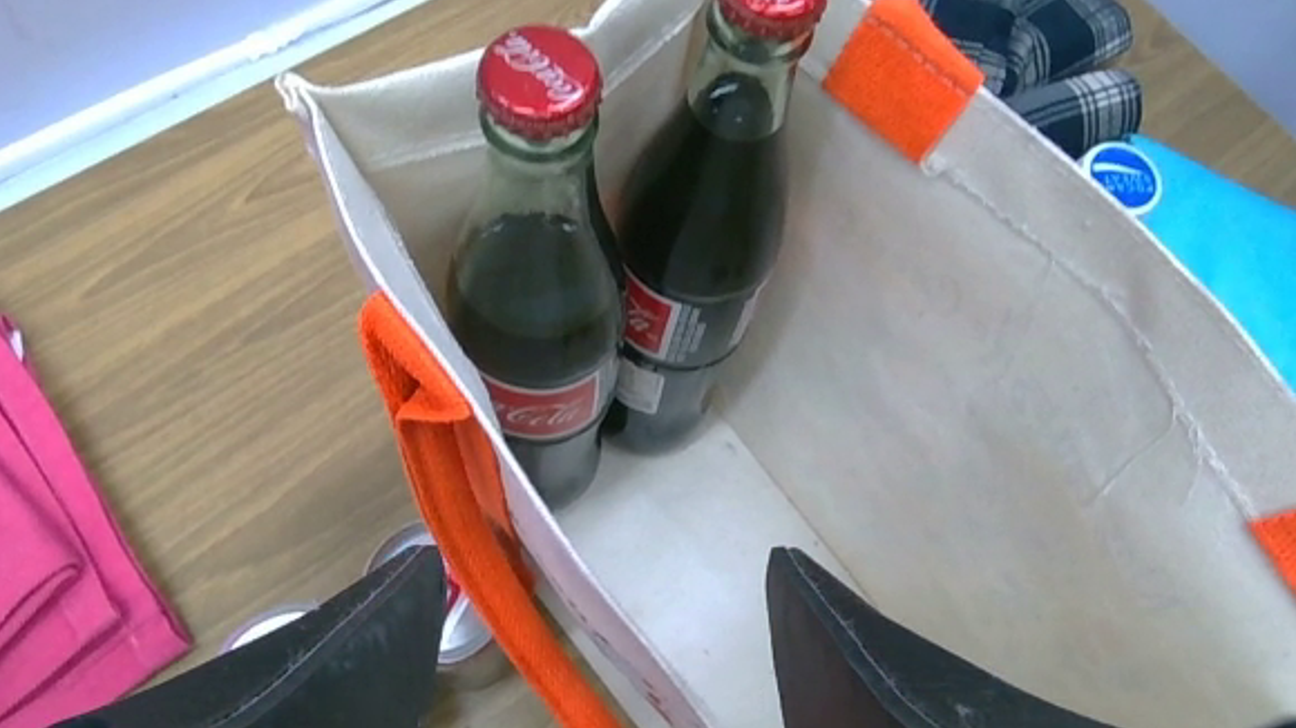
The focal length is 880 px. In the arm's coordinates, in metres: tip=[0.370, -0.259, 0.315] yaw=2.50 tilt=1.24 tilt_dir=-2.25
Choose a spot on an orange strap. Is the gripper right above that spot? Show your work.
Orange strap: at (899, 77)
Spot straight below the gripper: (568, 683)
Error right in the picture: about 0.084 m
Error up in the picture: about 0.153 m
Picture right, in the arm's axes = (cos(yaw), sin(yaw)) = (cos(2.50), sin(2.50)) = (-0.801, 0.598)
Picture up, in the arm's axes = (-sin(yaw), cos(yaw)) = (-0.598, -0.801)
Move = error right * picture right + error up * picture up = 0.084 * (-0.801, 0.598) + 0.153 * (-0.598, -0.801) = (-0.159, -0.072) m
New position = tip + move = (0.370, -0.259) + (-0.159, -0.072) = (0.211, -0.331) m
Length of the move = sqrt((-0.159)^2 + (-0.072)^2) = 0.175 m
Lined up (within 0.02 m)? 0.175 >= 0.02, so no
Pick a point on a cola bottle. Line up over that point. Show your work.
Cola bottle: at (532, 291)
Spot straight below the gripper: (568, 683)
Error right in the picture: about -0.016 m
Error up in the picture: about 0.099 m
Picture right, in the arm's axes = (cos(yaw), sin(yaw)) = (cos(2.50), sin(2.50)) = (-0.801, 0.598)
Picture up, in the arm's axes = (-sin(yaw), cos(yaw)) = (-0.598, -0.801)
Move = error right * picture right + error up * picture up = -0.016 * (-0.801, 0.598) + 0.099 * (-0.598, -0.801) = (-0.046, -0.089) m
New position = tip + move = (0.370, -0.259) + (-0.046, -0.089) = (0.324, -0.348) m
Length of the move = sqrt((-0.046)^2 + (-0.089)^2) = 0.100 m
Lined up before the move (within 0.02 m)? 0.100 >= 0.02, so no
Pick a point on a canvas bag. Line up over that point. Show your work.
Canvas bag: at (984, 403)
Spot straight below the gripper: (568, 683)
Error right in the picture: about 0.146 m
Error up in the picture: about 0.097 m
Picture right, in the arm's axes = (cos(yaw), sin(yaw)) = (cos(2.50), sin(2.50)) = (-0.801, 0.598)
Picture up, in the arm's axes = (-sin(yaw), cos(yaw)) = (-0.598, -0.801)
Move = error right * picture right + error up * picture up = 0.146 * (-0.801, 0.598) + 0.097 * (-0.598, -0.801) = (-0.175, 0.010) m
New position = tip + move = (0.370, -0.259) + (-0.175, 0.010) = (0.195, -0.249) m
Length of the move = sqrt((-0.175)^2 + 0.010^2) = 0.175 m
Lined up before the move (within 0.02 m)? 0.175 >= 0.02, so no
